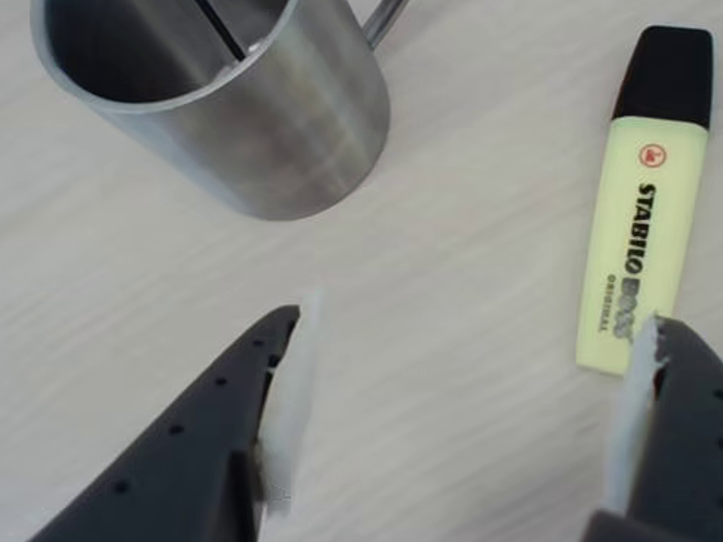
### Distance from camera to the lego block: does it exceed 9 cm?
I can't tell, because I don't see any lego block.

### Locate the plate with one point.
There isn't a plate in this view.

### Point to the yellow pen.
(642, 244)

